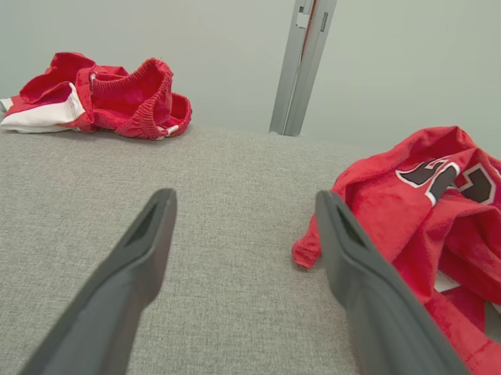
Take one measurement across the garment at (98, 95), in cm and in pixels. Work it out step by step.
True size ≈ 19.1 cm
Edges: (20, 91), (188, 100)
Size in pixels = √((188 − 20)² + (100 − 91)²) = 168 px
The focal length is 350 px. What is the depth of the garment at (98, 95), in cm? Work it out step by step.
Depth = focal length × true size ÷ size in pixels = 350 × 19.1 ÷ 168 = 39.8 cm
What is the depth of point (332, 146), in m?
0.467
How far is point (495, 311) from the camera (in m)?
0.245
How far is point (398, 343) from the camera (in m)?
0.061
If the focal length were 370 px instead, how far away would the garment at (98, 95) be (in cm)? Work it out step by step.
Depth = focal length × true size ÷ size in pixels = 370 × 19.1 ÷ 168 = 42.1 cm
